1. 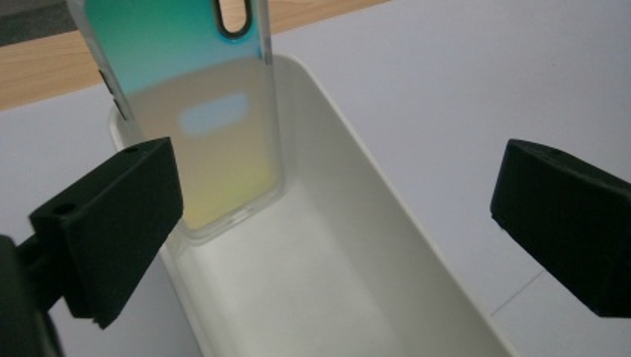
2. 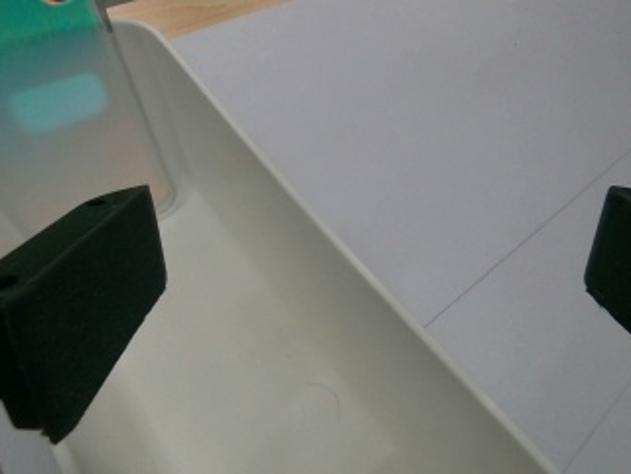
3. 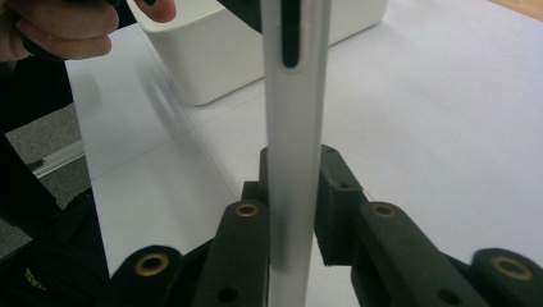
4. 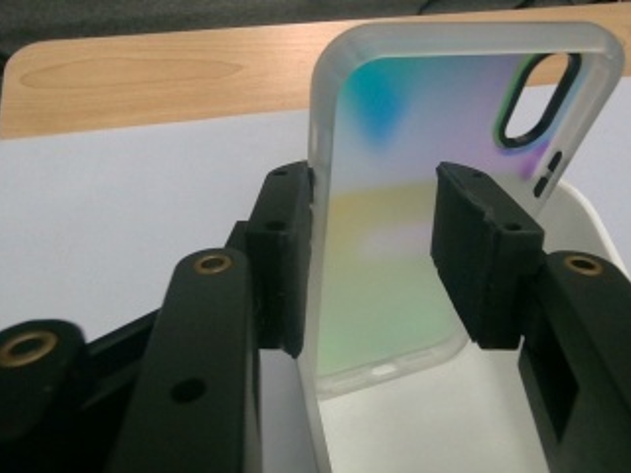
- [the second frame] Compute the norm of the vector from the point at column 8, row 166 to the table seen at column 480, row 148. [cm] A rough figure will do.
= 29
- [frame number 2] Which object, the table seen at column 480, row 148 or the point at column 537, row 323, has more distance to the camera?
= table seen at column 480, row 148
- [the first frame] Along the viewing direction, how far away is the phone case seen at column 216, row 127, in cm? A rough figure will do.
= 18
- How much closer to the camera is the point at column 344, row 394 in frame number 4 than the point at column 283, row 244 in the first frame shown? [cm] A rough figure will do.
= 3
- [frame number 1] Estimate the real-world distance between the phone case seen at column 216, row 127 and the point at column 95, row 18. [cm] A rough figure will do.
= 8
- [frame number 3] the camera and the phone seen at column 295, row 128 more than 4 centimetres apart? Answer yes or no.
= yes
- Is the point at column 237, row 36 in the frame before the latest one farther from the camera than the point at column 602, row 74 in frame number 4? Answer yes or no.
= yes
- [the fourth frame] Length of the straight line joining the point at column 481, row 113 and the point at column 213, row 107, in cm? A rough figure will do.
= 21
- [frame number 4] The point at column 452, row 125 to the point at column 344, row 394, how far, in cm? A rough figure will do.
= 13
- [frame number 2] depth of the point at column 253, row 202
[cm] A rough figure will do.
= 19
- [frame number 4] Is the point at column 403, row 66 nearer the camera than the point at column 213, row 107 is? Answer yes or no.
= yes
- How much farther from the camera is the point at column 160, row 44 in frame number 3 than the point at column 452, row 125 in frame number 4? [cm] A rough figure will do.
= 12
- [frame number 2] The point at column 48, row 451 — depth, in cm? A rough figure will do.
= 19
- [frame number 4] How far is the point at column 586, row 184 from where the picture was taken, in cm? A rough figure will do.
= 24
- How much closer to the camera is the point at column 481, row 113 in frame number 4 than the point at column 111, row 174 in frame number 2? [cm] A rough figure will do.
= 14
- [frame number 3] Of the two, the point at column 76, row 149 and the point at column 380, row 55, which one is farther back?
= point at column 76, row 149
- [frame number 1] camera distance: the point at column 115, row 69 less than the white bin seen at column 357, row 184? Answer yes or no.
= yes
